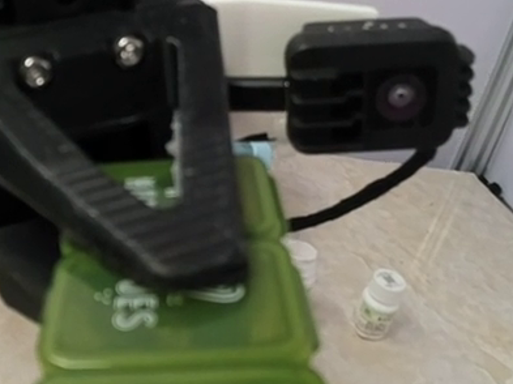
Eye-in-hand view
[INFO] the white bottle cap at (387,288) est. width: 2.3 centimetres
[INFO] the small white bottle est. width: 2.7 centimetres
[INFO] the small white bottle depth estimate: 47.1 centimetres
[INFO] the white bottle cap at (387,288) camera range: 46.2 centimetres
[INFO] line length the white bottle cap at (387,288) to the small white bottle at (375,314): 2.4 centimetres
